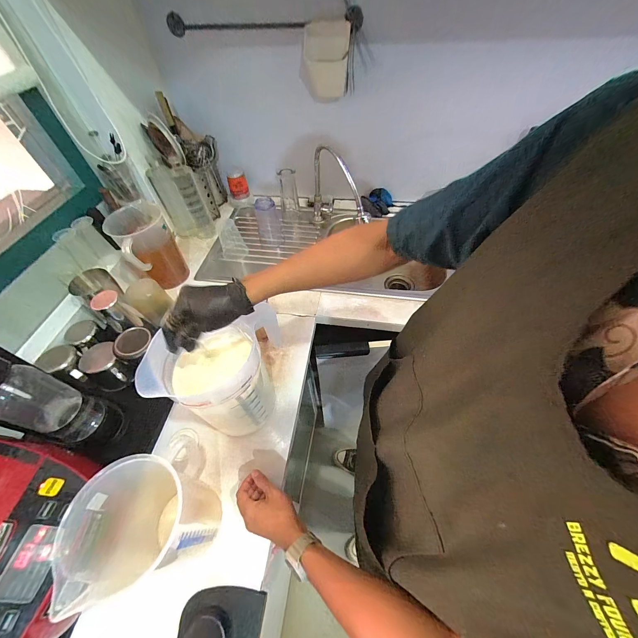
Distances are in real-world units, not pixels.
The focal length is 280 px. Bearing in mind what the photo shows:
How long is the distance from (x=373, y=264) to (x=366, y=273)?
1.9 centimetres

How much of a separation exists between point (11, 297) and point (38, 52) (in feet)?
1.808

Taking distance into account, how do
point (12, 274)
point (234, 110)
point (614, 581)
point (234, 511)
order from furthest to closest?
point (234, 110) > point (12, 274) > point (234, 511) > point (614, 581)

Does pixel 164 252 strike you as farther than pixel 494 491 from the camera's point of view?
Yes

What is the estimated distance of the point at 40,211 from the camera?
27.42 inches

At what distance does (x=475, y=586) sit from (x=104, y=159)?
3.696ft

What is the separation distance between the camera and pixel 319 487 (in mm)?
1311

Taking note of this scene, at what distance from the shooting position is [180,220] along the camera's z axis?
1.012 metres

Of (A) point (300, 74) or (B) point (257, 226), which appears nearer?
(A) point (300, 74)

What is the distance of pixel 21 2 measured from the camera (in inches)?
21.49

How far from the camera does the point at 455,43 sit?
0.743m

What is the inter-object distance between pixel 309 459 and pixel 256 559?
0.909 metres

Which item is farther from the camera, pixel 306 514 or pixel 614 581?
pixel 306 514

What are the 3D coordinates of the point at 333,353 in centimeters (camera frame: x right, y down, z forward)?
(4.1, 9.7, 78.1)

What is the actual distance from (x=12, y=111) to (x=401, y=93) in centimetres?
99.9

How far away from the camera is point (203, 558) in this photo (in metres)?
0.489

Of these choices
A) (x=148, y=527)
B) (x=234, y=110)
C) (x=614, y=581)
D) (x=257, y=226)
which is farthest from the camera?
(x=234, y=110)

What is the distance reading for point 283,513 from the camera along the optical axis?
459 mm

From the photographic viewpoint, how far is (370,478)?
1.311 ft

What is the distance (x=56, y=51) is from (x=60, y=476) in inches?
34.22

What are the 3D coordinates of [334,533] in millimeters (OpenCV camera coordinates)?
(66, 949, 1221)

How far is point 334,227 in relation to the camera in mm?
1047

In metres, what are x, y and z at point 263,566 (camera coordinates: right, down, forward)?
(-0.099, 0.437, 0.485)
